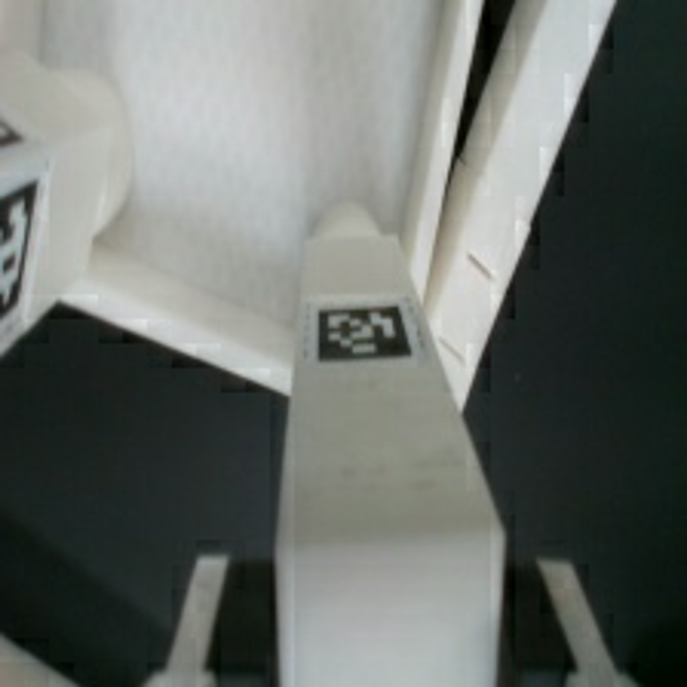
Is pixel column 473, row 170 nearer the camera than pixel column 605, row 559, or is it the reverse?
=> pixel column 473, row 170
Is pixel column 118, row 522 located more distant from the camera compared to pixel column 452, row 302?
=> yes
For my depth test, please say which of pixel column 568, row 164 and pixel column 535, row 90 is the farther object.
=> pixel column 568, row 164
